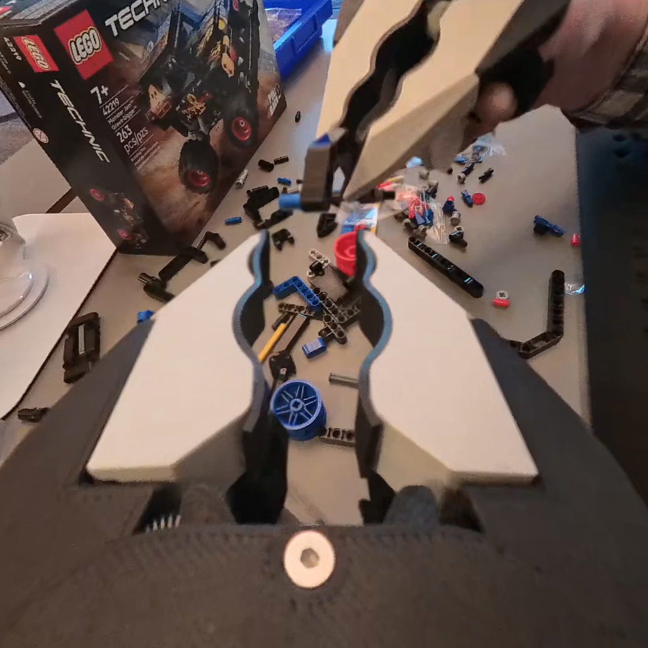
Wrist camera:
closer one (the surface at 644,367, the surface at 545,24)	The surface at 545,24.
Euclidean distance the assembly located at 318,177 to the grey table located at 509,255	23cm.
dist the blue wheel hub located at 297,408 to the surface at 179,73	27cm.
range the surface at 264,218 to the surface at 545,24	27cm.
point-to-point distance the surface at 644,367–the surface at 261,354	22cm.
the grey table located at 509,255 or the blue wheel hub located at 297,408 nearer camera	The blue wheel hub.
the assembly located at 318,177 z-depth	12cm.
